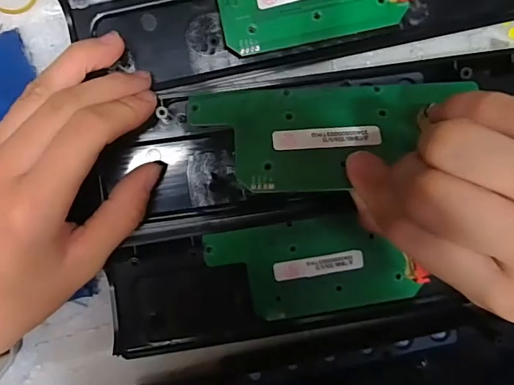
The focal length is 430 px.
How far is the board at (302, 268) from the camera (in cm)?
23.8
